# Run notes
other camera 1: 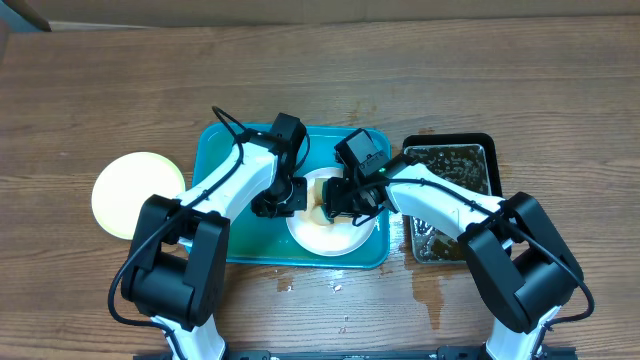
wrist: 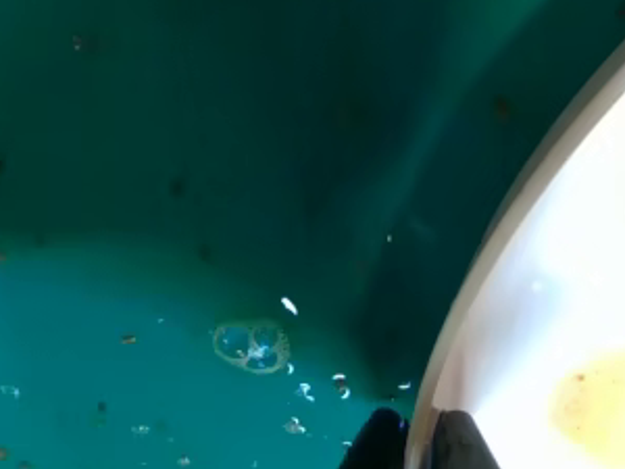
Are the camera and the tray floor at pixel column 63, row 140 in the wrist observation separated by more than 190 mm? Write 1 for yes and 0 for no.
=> 0
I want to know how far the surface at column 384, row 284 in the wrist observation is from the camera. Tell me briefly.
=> I'd estimate 91 mm.
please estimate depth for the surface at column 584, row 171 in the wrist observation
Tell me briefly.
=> It's about 78 mm away.
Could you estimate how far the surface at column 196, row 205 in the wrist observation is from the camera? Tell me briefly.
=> Roughly 87 mm.
